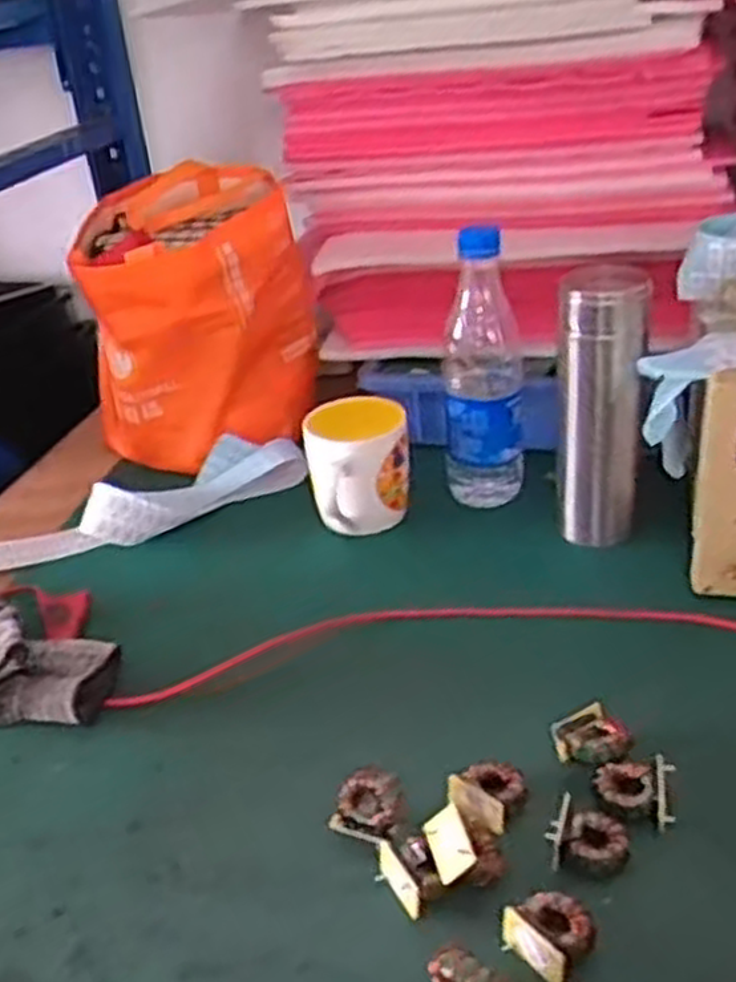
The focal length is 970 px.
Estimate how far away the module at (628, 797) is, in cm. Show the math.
Edge pixels: (594, 792), (671, 792)
Real size ≈ 4.2 cm
Apparent size = 671 − 594 = 77 px
Depth = focal length × real size ÷ apparent size = 970 × 4.2 ÷ 77 = 52.9 cm
